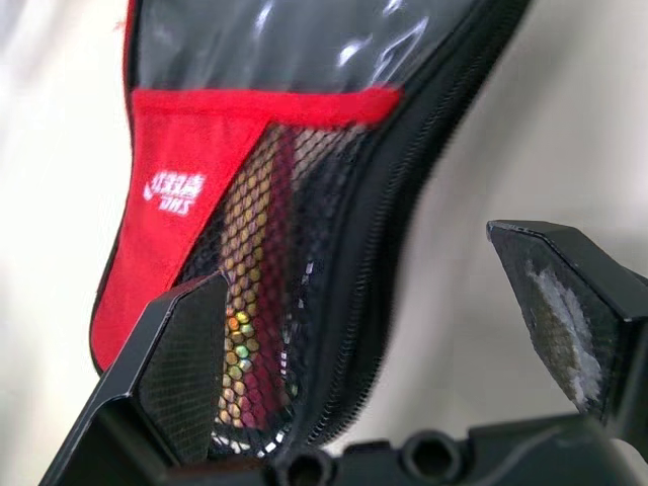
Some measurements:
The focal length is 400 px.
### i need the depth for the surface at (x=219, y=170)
5.5 inches

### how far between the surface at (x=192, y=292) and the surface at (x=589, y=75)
4.8 inches

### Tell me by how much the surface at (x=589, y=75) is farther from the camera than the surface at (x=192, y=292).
1.1 inches

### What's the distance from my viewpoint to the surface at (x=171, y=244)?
5.8 inches

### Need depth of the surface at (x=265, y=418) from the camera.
4.3 inches

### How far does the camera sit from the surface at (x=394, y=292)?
4.8 inches

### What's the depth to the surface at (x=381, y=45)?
4.6 inches

